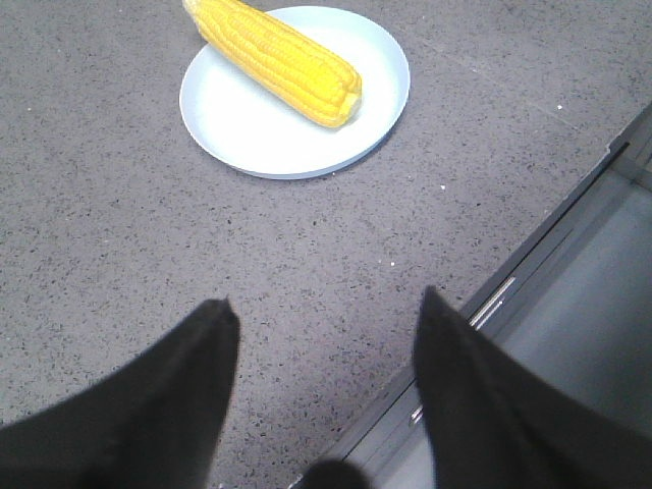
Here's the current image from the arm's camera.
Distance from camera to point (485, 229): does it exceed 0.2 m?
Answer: yes
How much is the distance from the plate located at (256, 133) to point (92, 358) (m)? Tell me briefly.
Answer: The Euclidean distance from the plate located at (256, 133) to point (92, 358) measures 0.196 m.
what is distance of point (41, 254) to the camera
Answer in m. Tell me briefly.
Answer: From the lens, point (41, 254) is about 0.359 m away.
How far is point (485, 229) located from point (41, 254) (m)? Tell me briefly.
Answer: Point (485, 229) and point (41, 254) sit about 0.312 m from each other.
